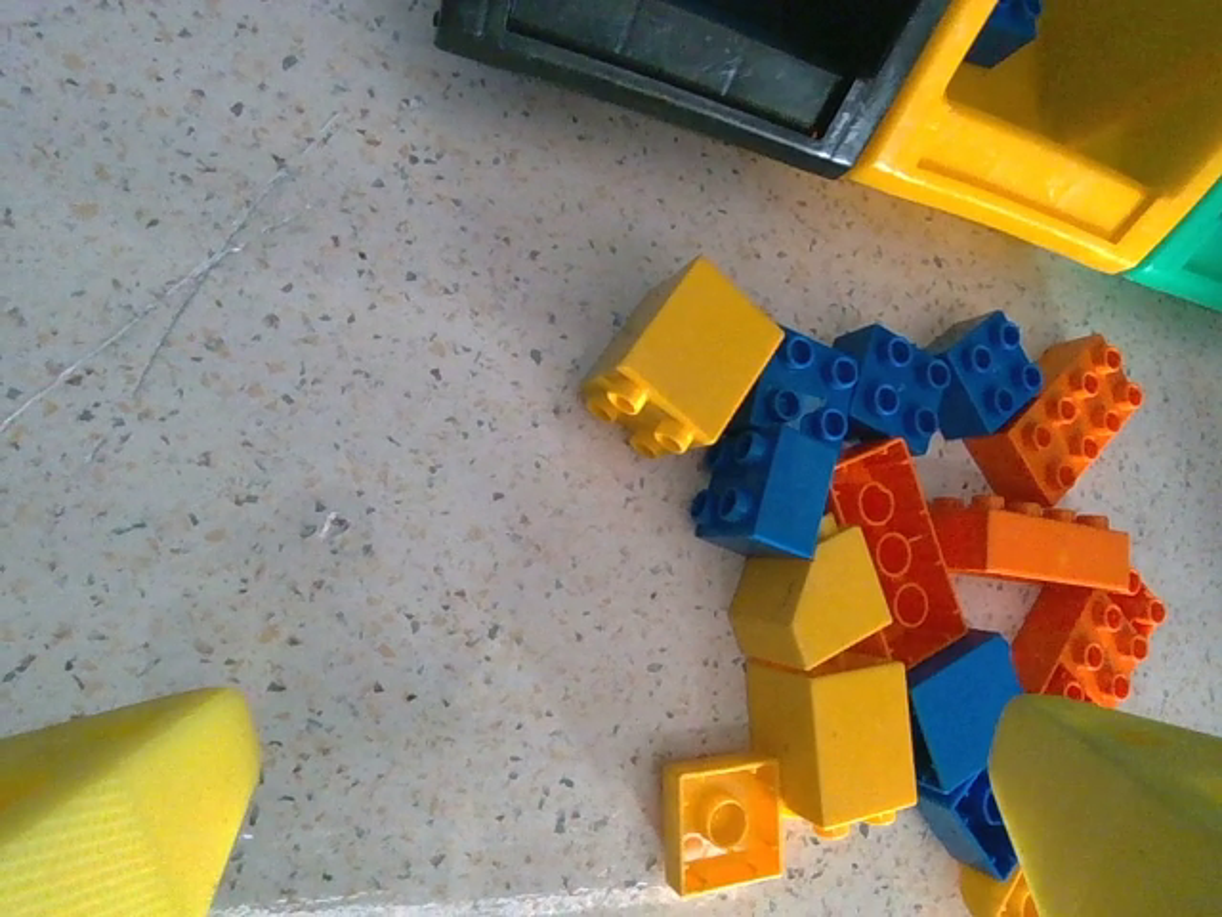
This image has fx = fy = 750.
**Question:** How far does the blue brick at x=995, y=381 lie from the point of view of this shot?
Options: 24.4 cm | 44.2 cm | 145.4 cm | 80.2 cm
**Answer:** 24.4 cm

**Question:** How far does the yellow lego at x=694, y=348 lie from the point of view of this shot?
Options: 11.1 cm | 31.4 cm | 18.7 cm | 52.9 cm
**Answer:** 18.7 cm

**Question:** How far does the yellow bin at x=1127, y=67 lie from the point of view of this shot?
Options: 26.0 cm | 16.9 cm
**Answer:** 26.0 cm

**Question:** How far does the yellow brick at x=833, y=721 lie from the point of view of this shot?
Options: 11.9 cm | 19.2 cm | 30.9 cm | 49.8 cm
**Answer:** 19.2 cm

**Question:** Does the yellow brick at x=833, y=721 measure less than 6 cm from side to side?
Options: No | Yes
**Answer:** Yes

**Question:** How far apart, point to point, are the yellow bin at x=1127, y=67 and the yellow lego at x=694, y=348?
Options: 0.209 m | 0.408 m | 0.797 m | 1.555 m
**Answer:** 0.209 m

